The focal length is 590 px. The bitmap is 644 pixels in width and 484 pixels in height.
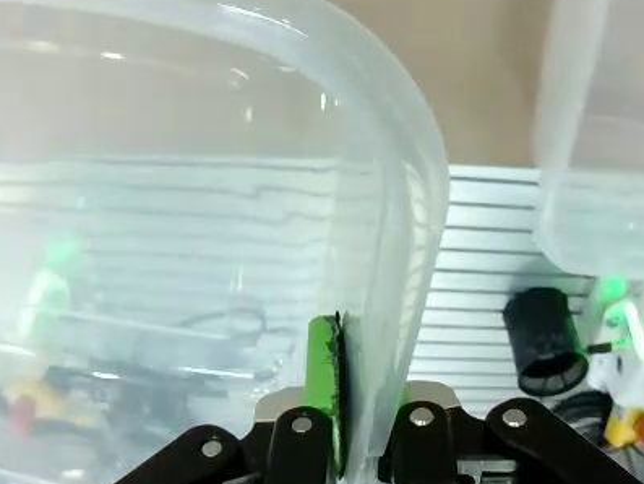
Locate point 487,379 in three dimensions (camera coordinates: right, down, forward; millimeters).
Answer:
(222, 186, 762)

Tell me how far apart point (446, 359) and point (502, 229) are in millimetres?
217

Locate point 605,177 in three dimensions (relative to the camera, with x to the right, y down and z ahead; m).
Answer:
(0.200, -0.044, 0.382)

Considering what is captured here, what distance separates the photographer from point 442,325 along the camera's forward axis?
2.299 feet

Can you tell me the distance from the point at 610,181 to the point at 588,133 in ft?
0.15

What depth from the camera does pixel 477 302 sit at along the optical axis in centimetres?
67.3

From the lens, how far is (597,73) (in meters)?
0.33

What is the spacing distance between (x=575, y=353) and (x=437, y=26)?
0.43 m

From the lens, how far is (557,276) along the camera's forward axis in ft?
2.11

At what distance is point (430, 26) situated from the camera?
321 mm

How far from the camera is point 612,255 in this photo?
0.31 metres

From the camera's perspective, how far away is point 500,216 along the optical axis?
0.59 meters

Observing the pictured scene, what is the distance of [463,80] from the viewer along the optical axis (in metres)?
0.34

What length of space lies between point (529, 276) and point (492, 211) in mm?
110

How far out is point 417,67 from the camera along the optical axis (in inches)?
13.35

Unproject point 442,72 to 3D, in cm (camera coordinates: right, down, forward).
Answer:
(7.2, -10.2, 34.0)

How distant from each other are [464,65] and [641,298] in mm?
436
